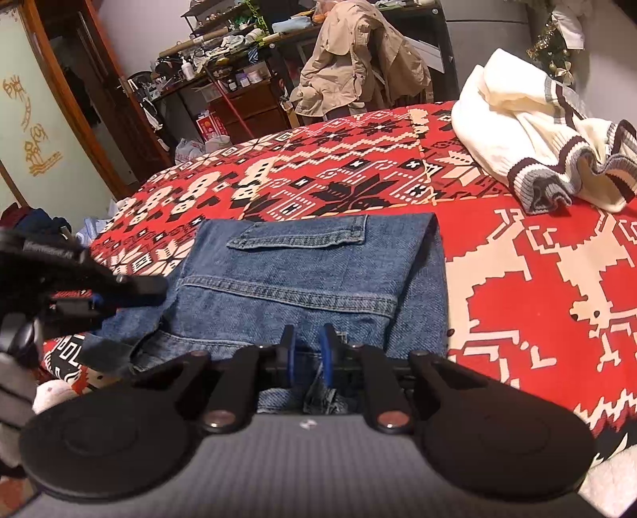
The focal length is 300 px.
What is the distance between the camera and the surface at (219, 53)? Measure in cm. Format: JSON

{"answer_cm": 153.9}

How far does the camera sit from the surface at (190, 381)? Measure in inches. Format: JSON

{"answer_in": 2.6}

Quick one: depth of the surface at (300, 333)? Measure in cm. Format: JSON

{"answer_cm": 17.5}

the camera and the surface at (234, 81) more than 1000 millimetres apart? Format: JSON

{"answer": true}

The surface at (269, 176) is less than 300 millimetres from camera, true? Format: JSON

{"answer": false}

